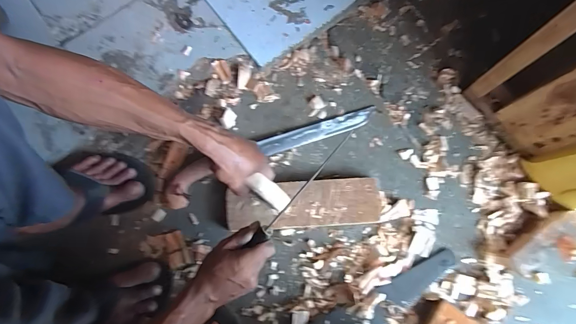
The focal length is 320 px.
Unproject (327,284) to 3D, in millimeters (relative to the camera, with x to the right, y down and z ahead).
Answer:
(69, 217, 569)

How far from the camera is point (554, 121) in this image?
0.51 metres

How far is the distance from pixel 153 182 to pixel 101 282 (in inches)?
7.41

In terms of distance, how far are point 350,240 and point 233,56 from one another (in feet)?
1.41

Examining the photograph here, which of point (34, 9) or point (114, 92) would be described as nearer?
point (114, 92)

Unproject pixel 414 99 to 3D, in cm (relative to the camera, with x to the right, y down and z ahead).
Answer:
(25.5, -12.5, 64.7)

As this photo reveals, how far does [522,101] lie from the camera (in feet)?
1.73

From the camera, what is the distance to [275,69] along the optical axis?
665mm

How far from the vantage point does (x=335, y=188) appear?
58.4 centimetres

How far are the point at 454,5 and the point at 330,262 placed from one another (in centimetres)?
59.8

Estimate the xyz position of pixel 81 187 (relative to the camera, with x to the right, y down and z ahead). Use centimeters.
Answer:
(-35.9, 4.5, 56.1)

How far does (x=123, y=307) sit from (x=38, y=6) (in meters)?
0.64

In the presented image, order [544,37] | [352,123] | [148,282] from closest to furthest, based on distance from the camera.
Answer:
1. [544,37]
2. [148,282]
3. [352,123]

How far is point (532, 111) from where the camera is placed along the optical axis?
52.6 cm

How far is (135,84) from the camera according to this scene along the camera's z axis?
40.2cm

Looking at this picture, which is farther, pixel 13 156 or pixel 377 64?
pixel 377 64

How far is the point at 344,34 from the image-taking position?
2.239 feet

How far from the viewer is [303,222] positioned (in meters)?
0.57

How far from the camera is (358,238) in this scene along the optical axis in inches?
23.08

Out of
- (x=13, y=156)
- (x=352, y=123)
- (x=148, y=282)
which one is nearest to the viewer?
(x=13, y=156)

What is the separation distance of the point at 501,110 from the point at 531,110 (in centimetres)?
5.8

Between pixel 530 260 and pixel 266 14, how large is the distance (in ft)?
2.21

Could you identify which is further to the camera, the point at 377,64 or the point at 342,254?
the point at 377,64
